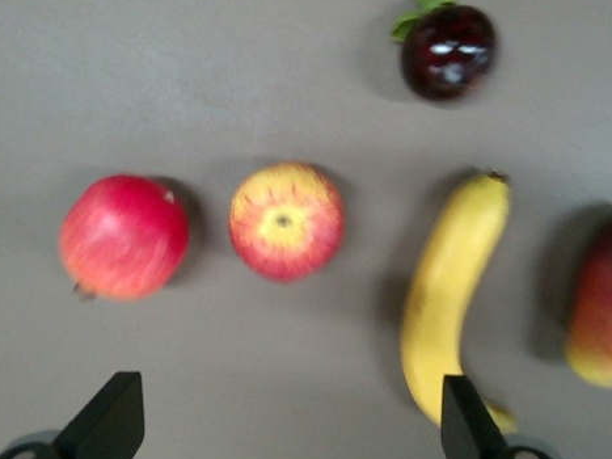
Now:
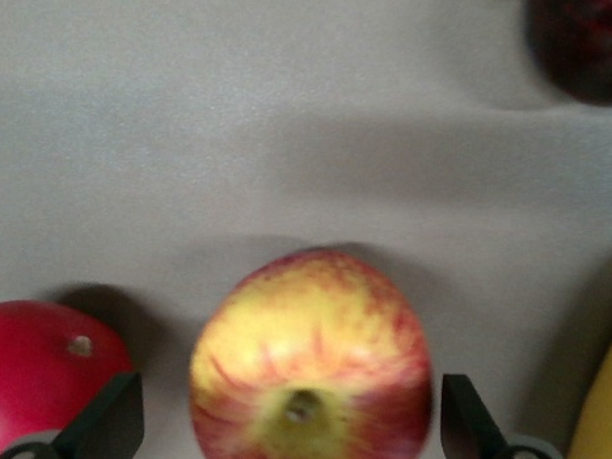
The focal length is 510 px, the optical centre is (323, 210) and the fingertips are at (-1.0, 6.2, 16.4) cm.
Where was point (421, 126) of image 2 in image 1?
[350, 104]
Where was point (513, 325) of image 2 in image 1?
[388, 211]
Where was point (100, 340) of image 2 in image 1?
[176, 198]
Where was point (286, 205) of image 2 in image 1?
[276, 140]
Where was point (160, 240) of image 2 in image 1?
[205, 154]
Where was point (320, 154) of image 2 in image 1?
[296, 114]
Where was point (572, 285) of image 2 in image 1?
[418, 191]
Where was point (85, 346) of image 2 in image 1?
[171, 198]
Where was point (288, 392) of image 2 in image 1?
[277, 214]
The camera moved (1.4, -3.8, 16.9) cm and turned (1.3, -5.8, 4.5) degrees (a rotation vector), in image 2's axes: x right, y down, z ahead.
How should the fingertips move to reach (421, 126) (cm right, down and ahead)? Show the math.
Same point in image 1: (350, 104)
Lens distortion: small
Corrected for the turn = (350, 104) rotated by (-1.3, 5.8, -4.5) degrees = (394, 111)
Disparity in x = 394 - 421 = -27 px
Pixels from centre = 394 - 323 = 71 px
Depth = (focal length * move right - pixels from centre * move ahead) / disparity = (510 * 1.4 - 71 * 16.9) / (-27) = (714 - 1199.9) / (-27) = -485.9 / (-27) = 18.0 cm
Right of the camera = (x - centre x) * depth / focal length = (421 - 323) * 18.0 / 510 = 3.5 cm
Down from the camera = (y - centre y) * depth / focal length = (126 - 210) * 18.0 / 510 = -3.0 cm
Offset = (right, down, depth) - fingertips = (3.5, -3.0, 18.0) - (-1.0, 6.2, 16.4) = (4.5, -9.2, 1.6) cm
Between the fingers? no
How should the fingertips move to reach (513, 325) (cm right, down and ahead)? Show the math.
Same point in image 1: (388, 211)
Lens distortion: small
Corrected for the turn = (388, 211) rotated by (-1.3, 5.8, -4.5) degrees = (442, 215)
Disparity in y = 215 - 325 = -110 px
Pixels from centre = 215 - 210 = 5 px
Depth = (focal length * move down - pixels from centre * move ahead) / disparity = (510 * (-3.8) - 5 * 16.9) / (-110) = (-1938 - 84.5) / (-110) = -2022.5 / (-110) = 18.4 cm
Right of the camera = (x - centre x) * depth / focal length = (513 - 323) * 18.4 / 510 = 6.9 cm
Down from the camera = (y - centre y) * depth / focal length = (325 - 210) * 18.4 / 510 = 4.1 cm
Offset = (right, down, depth) - fingertips = (6.9, 4.1, 18.4) - (-1.0, 6.2, 16.4) = (7.9, -2.1, 2.0) cm
Between the fingers? no
